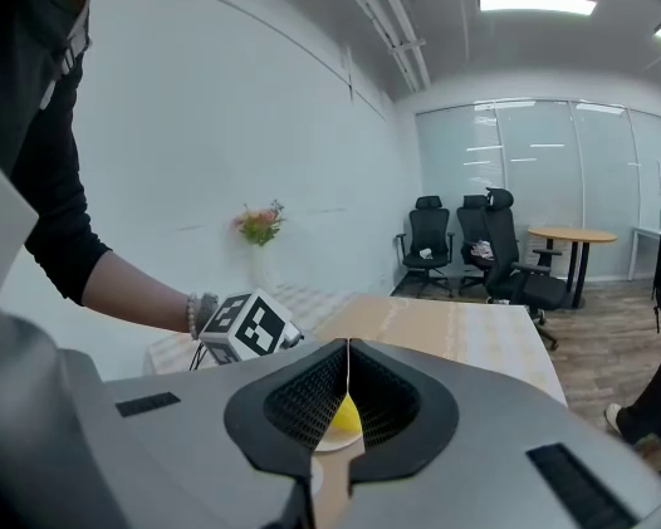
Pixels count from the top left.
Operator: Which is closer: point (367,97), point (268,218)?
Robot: point (268,218)
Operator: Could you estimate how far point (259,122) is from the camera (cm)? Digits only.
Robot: 65.3
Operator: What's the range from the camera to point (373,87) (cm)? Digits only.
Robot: 135.8
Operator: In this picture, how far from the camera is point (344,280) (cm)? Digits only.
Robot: 123.6
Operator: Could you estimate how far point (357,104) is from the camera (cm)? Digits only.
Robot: 117.9
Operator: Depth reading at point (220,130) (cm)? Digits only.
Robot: 54.7
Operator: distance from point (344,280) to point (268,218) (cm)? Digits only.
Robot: 73.4
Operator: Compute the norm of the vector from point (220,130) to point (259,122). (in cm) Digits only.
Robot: 18.3
